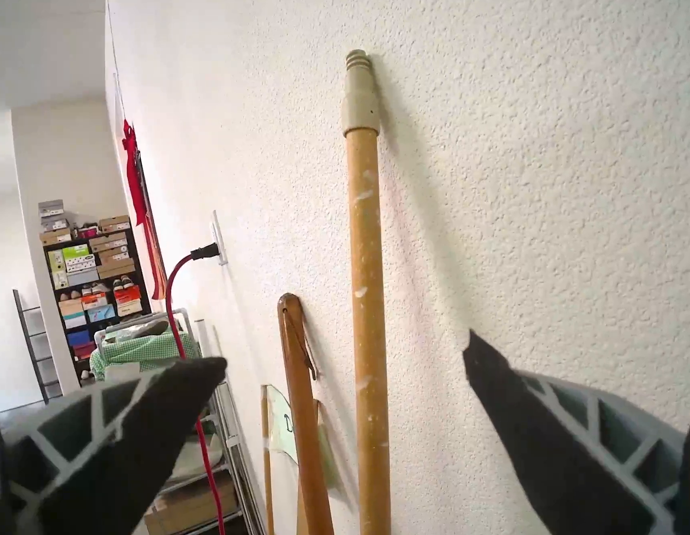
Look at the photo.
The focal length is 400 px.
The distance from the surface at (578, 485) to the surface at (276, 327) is twenty-four inches.
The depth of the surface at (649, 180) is seven inches.
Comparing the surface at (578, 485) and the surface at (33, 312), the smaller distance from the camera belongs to the surface at (578, 485).
